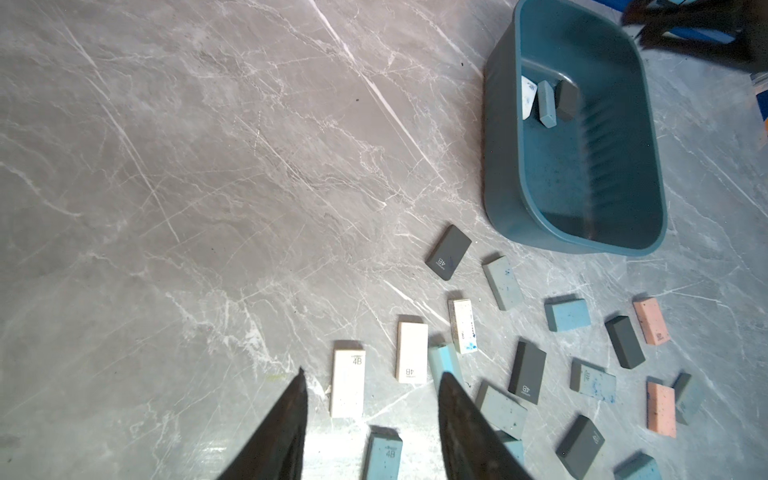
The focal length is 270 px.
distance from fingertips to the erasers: 126 millimeters
